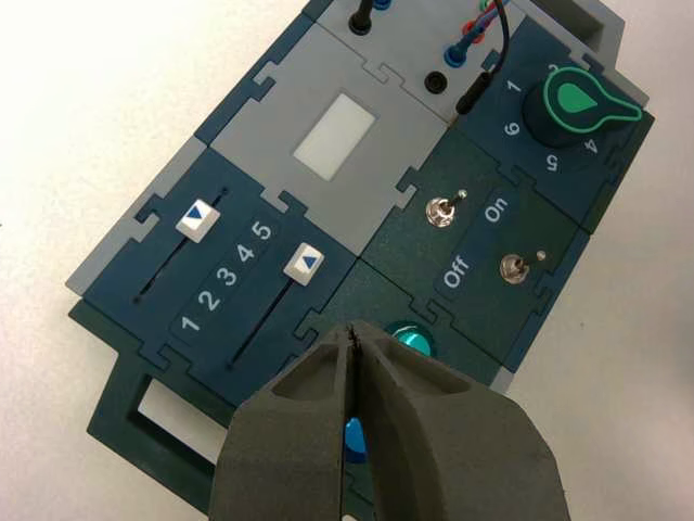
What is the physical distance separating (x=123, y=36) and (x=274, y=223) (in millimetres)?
138

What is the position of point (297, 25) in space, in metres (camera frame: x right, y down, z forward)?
(-0.029, -0.137, 0.271)

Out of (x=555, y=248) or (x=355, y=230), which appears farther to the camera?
(x=555, y=248)

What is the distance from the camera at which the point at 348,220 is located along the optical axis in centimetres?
25.9

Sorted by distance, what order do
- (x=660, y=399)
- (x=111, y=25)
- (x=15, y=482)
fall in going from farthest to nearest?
1. (x=660, y=399)
2. (x=111, y=25)
3. (x=15, y=482)

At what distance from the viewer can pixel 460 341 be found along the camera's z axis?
26.3cm

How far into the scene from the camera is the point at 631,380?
0.973 ft

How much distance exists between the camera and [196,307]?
0.232m

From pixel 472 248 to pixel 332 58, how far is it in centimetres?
13.6

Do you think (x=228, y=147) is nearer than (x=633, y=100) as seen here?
Yes

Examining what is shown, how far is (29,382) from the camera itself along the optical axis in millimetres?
218

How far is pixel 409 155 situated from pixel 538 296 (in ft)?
0.365

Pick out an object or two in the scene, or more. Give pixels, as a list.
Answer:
- teal button [413, 340]

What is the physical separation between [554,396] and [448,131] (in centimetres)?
16.9

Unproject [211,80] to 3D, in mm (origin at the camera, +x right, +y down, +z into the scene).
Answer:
(-77, -103, 265)

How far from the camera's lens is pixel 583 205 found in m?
0.297

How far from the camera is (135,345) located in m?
0.222

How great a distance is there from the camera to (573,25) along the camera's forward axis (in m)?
0.331
